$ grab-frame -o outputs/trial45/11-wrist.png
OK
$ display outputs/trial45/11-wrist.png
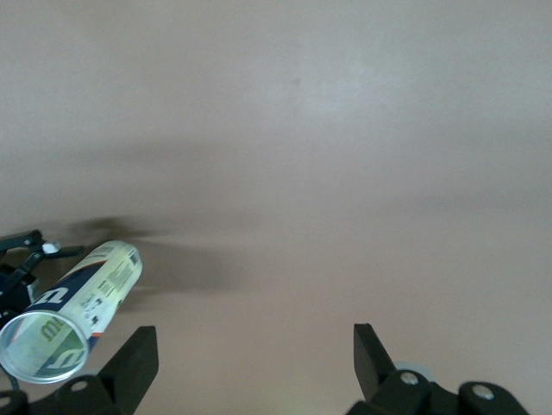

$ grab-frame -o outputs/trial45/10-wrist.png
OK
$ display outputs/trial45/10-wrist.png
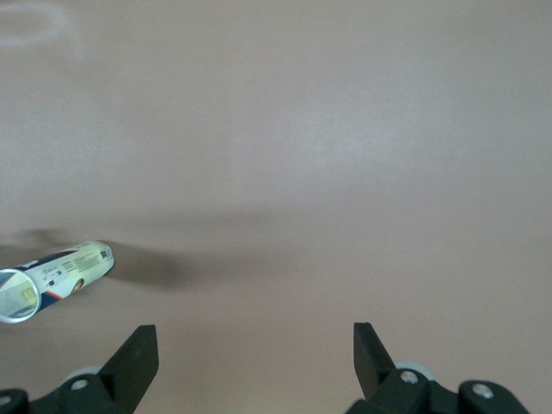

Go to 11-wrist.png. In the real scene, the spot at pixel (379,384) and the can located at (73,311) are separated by 31 centimetres, point to point.
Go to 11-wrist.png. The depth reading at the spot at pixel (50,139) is 45 centimetres.
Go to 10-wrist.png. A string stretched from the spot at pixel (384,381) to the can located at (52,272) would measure 53 centimetres.
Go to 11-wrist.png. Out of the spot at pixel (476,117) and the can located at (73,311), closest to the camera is the can located at (73,311).
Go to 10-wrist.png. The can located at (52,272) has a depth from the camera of 49 centimetres.
